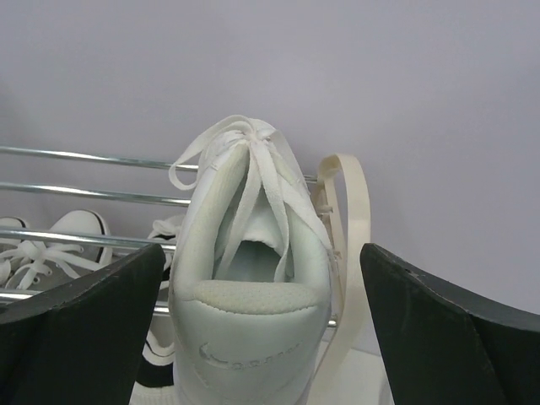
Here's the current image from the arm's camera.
**Question:** Depth estimate for the point at (222, 291), please.
(A) 28 cm
(B) 3 cm
(C) 13 cm
(D) 6 cm
**Answer:** (C)

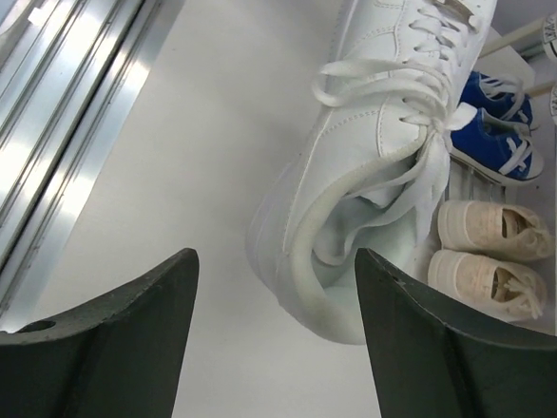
**Question:** Depth estimate for the point at (257, 372), please.
(A) 44 cm
(B) 138 cm
(C) 78 cm
**Answer:** (A)

